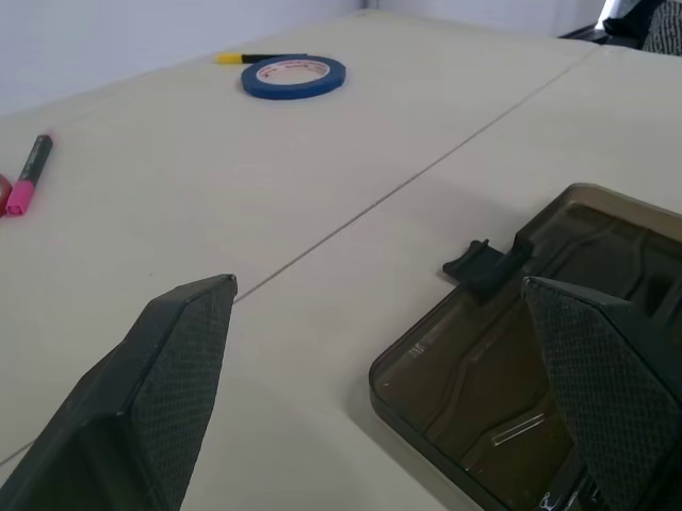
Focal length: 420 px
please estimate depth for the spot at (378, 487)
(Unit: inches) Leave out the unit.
6
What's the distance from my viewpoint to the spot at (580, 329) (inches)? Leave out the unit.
3
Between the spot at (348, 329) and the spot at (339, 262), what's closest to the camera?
spot at (348, 329)
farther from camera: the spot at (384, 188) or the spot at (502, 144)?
spot at (502, 144)
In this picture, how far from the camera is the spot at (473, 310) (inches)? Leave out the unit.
8
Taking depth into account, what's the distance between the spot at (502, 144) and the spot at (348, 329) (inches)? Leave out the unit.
9
